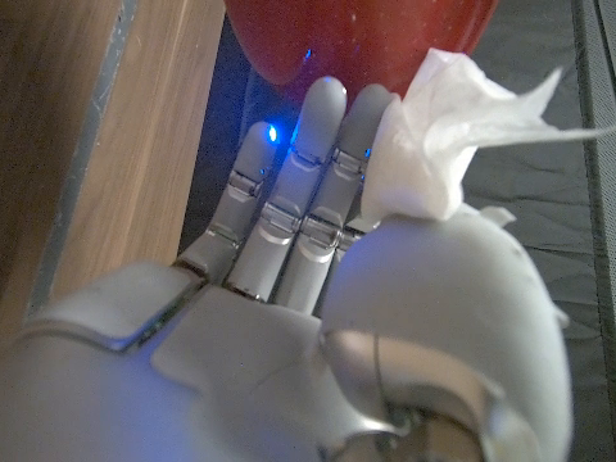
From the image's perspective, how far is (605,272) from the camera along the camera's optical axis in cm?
57.8

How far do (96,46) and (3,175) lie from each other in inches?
4.94

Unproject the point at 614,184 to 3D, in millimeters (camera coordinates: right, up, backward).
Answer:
(675, 95, -625)

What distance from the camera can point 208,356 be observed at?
6.0 centimetres

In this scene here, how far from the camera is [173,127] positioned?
0.404m

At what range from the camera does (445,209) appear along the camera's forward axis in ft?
0.244

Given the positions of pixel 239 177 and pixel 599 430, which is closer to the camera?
pixel 239 177

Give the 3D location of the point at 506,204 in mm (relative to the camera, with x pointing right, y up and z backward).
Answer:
(402, 49, -575)

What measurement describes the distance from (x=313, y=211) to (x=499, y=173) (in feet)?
2.038

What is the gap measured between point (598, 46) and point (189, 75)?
93.7 centimetres

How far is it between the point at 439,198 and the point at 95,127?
275mm

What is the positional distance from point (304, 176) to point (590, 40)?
979 millimetres

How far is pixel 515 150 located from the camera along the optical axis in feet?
1.972

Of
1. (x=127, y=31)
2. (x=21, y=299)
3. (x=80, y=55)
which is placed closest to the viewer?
(x=21, y=299)

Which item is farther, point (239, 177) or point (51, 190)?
point (51, 190)

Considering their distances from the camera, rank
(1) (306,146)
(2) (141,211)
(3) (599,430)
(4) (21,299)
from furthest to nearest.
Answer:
(3) (599,430) → (2) (141,211) → (4) (21,299) → (1) (306,146)

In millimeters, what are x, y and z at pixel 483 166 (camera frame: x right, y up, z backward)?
(358, 122, -584)

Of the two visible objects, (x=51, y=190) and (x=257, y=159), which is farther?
(x=51, y=190)

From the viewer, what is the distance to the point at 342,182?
115 millimetres

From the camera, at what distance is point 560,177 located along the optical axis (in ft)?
1.989

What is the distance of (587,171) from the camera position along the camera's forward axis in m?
0.620

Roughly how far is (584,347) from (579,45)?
63.1cm

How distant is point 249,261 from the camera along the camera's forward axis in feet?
0.346
